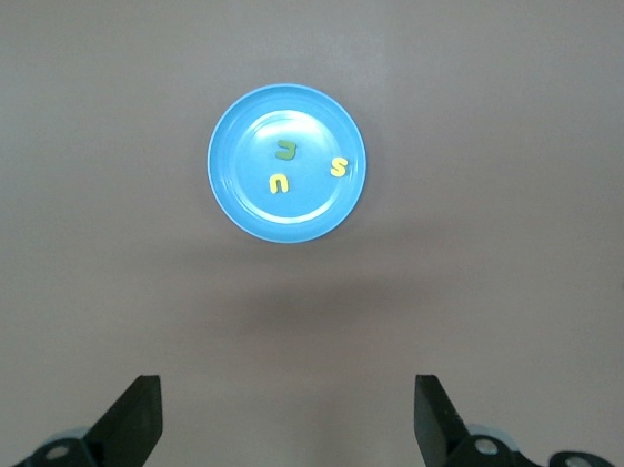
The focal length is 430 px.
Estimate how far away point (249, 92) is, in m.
0.528
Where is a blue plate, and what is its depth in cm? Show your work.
Location: (258, 201)
Edge pixels: (287, 84), (287, 243)
Apparent span = 243 - 84 = 159 px
Real span: about 19.7 cm
Distance from the camera = focal length * real span / apparent span = 430 * 19.7 / 159 = 53.3 cm
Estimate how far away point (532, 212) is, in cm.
57.1
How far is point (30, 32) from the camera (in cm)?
52.8
